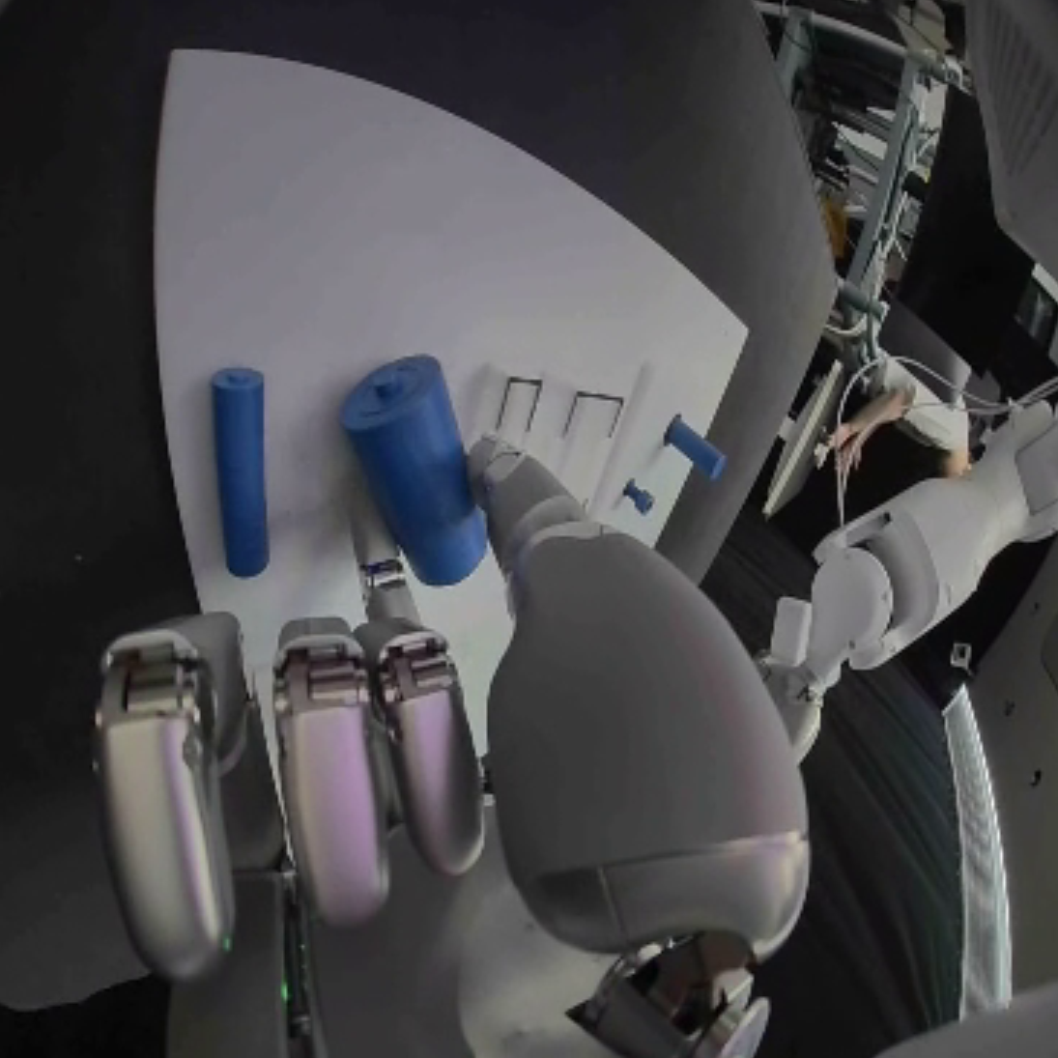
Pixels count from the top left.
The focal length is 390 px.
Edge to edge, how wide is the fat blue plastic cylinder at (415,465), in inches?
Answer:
1.3
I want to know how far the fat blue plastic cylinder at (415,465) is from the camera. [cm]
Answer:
11.5
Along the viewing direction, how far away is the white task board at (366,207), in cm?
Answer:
8.8
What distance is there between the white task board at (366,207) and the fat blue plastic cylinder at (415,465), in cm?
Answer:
6.4
